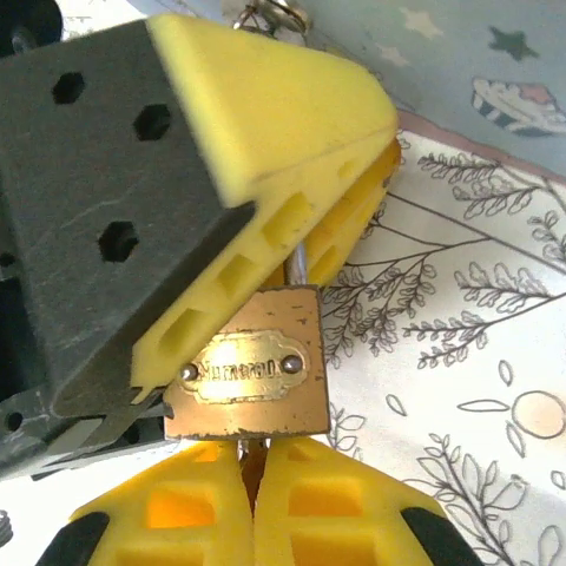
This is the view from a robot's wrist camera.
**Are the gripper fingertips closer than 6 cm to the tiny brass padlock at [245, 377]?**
yes

